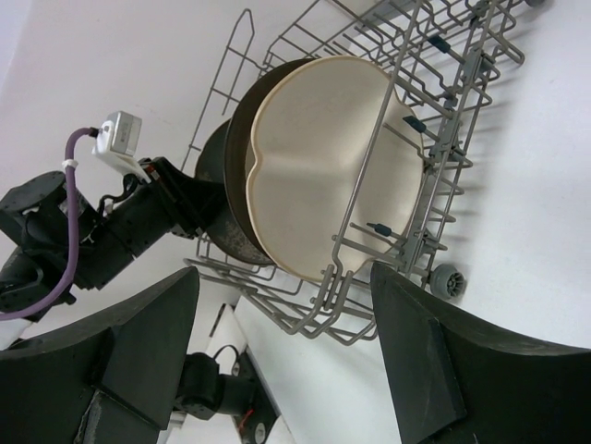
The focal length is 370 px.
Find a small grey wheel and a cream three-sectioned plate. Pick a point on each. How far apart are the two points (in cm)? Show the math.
Small grey wheel: pixel (446, 279), depth ≈ 34.2 cm
Cream three-sectioned plate: pixel (323, 157), depth ≈ 33.3 cm
Gap across the image ≈ 16.2 cm
Depth gap = 34.2 - 33.3 = 0.9 cm
Straight-line distance = sqrt(gap across the image^2 + depth gap^2) = sqrt(16.2^2 + 0.9^2) = 16.2 cm
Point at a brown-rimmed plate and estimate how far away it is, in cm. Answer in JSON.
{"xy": [238, 148], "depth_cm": 33.7}
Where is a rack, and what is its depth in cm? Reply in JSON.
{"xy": [305, 319], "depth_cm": 29.1}
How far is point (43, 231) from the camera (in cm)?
31.3
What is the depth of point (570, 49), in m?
0.35
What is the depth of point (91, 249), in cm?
35.0
